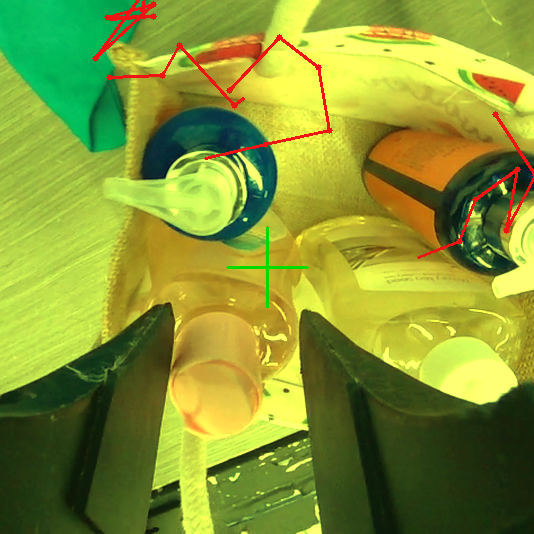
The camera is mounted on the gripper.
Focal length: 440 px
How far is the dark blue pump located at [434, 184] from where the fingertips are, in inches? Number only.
4.7
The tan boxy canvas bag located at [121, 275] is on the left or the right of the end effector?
left
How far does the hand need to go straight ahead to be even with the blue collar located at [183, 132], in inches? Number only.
2.6
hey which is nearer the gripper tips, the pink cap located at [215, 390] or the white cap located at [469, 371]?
pink cap
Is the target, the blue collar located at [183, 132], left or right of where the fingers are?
left
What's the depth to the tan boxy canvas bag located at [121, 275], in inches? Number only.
7.1
